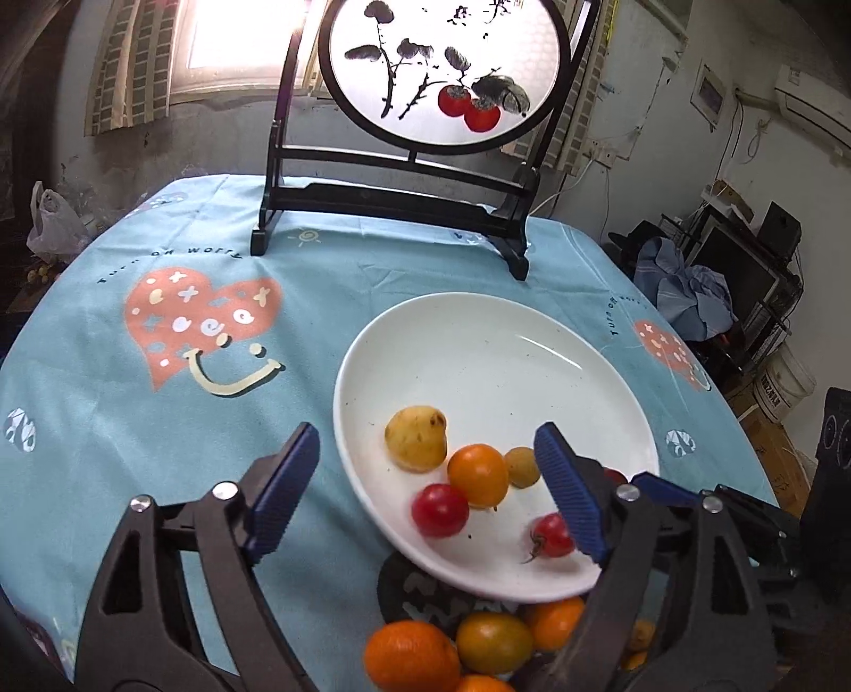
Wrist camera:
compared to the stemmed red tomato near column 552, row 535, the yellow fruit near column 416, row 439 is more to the left in this shot.
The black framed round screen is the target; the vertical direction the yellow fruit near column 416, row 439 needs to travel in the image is up.
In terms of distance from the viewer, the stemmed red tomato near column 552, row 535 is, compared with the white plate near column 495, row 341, closer.
